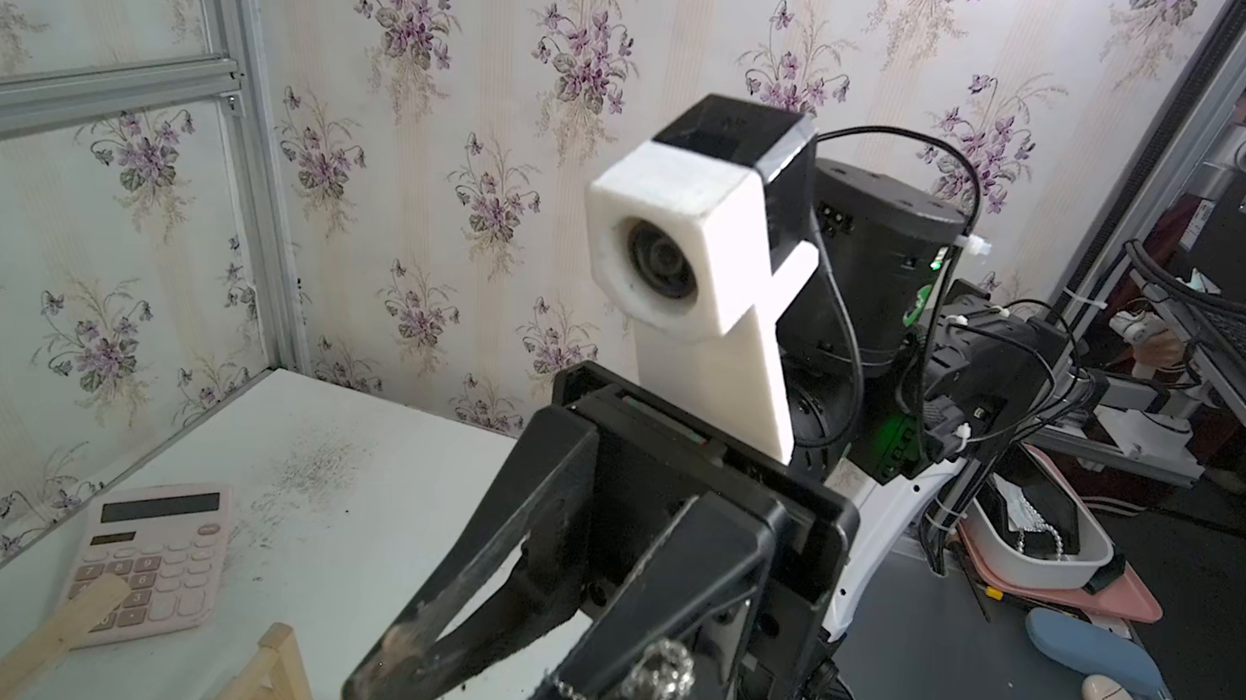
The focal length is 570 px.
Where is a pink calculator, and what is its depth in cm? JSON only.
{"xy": [157, 532], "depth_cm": 58.1}
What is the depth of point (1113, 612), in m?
0.793
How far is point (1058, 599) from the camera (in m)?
0.787
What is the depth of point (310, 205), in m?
0.783
